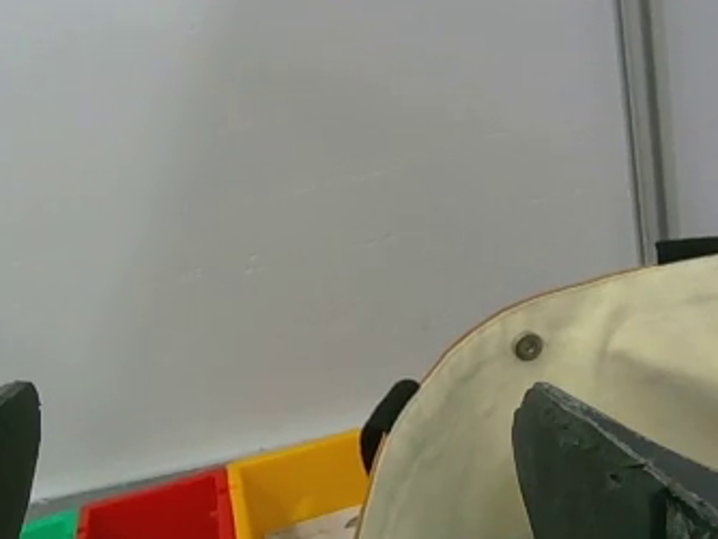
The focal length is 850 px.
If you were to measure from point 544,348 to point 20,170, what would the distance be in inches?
20.66

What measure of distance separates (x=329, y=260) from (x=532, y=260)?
18.8 centimetres

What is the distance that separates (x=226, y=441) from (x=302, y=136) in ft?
1.04

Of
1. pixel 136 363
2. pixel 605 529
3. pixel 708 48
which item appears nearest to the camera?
pixel 605 529

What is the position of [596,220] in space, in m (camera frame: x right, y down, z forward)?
(0.215, -0.044, 0.793)

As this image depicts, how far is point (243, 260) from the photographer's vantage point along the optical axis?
2.557 feet

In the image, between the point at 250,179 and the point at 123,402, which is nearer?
the point at 250,179

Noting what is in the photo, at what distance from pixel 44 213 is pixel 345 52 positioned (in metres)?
0.30

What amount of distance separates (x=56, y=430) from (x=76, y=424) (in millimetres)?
21

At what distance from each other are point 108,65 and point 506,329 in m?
0.47

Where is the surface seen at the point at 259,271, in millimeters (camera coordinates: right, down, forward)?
(-95, 2, 785)

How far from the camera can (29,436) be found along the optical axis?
14.2 cm

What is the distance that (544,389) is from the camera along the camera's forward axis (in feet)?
0.46

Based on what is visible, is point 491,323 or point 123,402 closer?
point 491,323

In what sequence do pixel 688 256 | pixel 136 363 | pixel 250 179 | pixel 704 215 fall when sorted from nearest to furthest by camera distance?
pixel 688 256
pixel 704 215
pixel 250 179
pixel 136 363

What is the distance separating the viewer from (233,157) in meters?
0.75

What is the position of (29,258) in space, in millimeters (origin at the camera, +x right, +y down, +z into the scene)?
(-307, -10, 761)

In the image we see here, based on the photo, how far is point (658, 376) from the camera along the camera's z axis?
15.69 inches

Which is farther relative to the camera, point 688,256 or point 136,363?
point 136,363

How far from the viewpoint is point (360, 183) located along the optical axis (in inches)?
30.07

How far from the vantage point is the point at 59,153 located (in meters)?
0.73

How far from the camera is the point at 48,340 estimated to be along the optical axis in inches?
31.08

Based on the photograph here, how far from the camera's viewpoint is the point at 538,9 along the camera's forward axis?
2.377 feet
